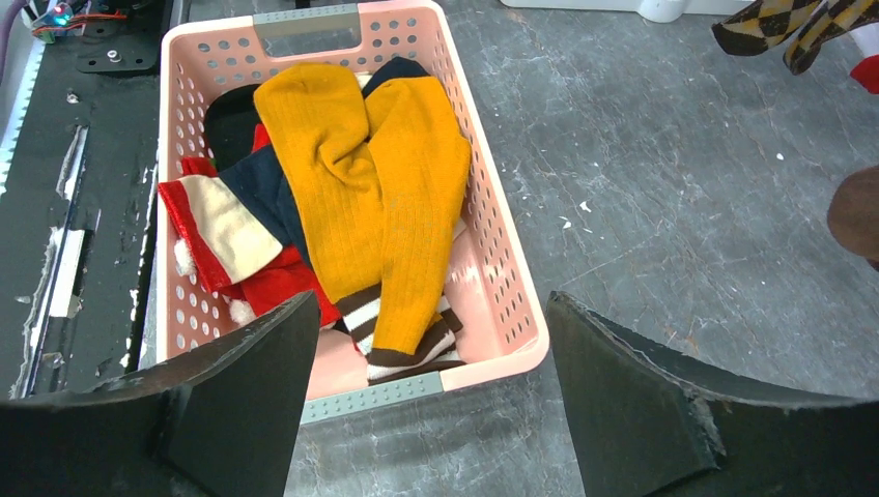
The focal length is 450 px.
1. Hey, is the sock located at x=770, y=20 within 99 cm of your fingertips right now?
yes
